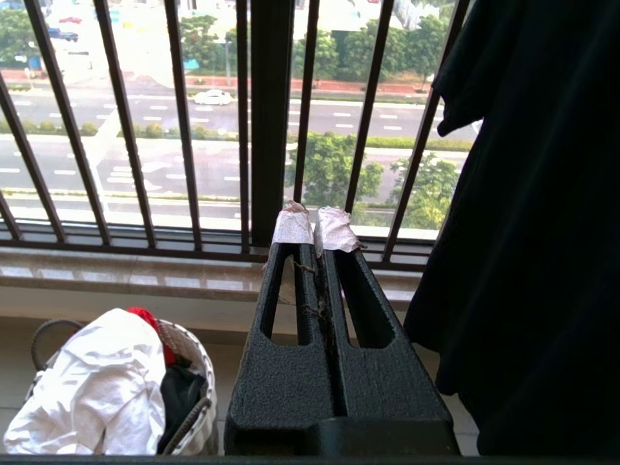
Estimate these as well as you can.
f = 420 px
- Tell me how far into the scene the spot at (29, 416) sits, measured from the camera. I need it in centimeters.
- roughly 69.1 centimeters
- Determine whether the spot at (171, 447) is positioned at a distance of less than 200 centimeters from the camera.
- yes
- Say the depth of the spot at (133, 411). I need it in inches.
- roughly 28.6 inches
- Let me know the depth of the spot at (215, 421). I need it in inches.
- roughly 29.9 inches
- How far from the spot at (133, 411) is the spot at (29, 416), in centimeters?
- roughly 17.9 centimeters
